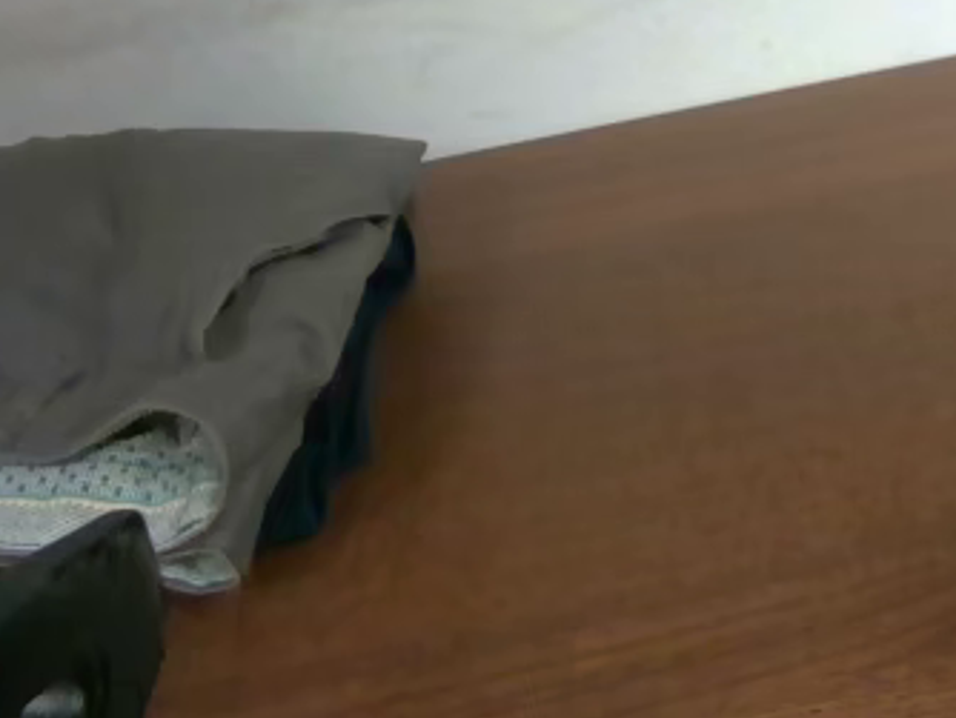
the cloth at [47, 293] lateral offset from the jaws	236 millimetres to the left
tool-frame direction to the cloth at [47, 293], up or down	down
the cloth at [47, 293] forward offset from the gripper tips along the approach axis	260 millimetres
